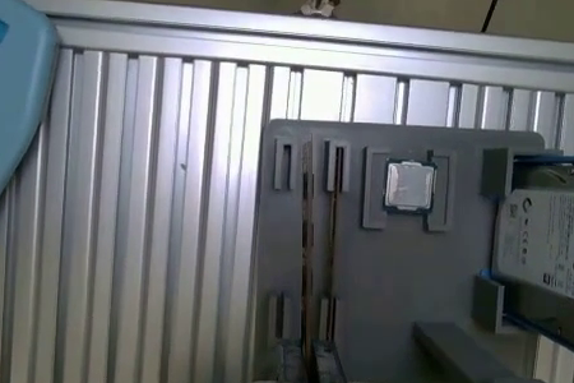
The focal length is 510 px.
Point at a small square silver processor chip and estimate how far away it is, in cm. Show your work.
Position in the image: (411, 180)
Endpoints: (407, 211), (411, 160)
Size in the image = √((411 − 407)² + (211 − 160)²) = 51 px
Actual size ≈ 3.6 cm
Distance from the camera = focal length × actual size / size in the image = 510 × 3.6 / 51 = 36.0 cm
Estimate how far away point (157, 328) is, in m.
0.372
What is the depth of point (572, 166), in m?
0.285
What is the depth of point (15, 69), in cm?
32.9
